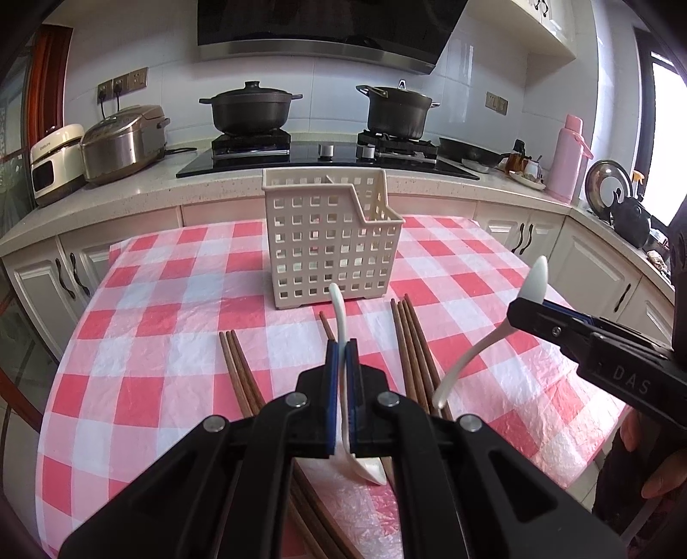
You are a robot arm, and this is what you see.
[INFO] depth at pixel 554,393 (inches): 9
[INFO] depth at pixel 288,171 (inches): 11
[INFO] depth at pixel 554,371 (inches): 10
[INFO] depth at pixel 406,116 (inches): 26
